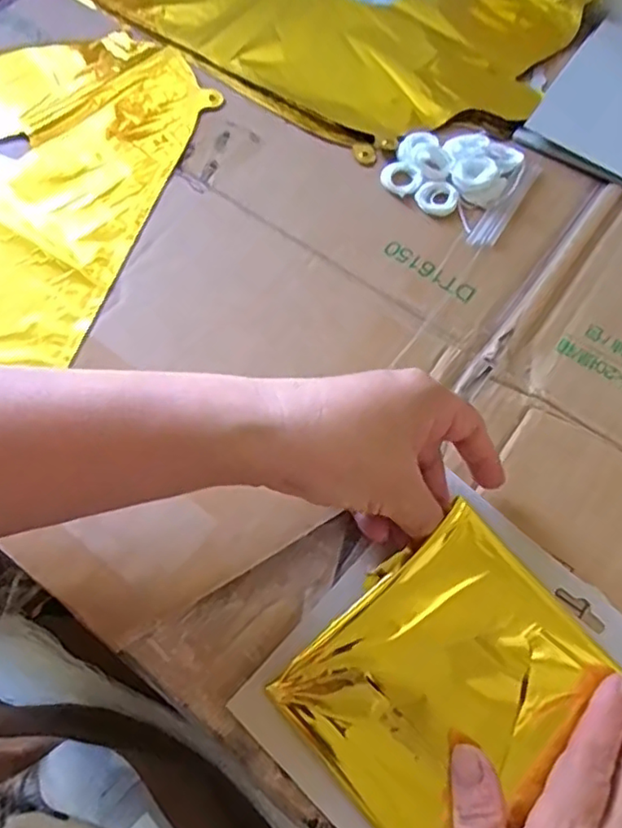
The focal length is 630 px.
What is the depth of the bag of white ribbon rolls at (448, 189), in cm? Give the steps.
Edges: (402, 139), (515, 209)
Physical size ≈ 8.9 cm
Apparent size = √((515 - 402)² + (209 - 139)²) = 133 px
Depth = focal length × physical size / apparent size = 630 × 8.9 / 133 = 42.2 cm
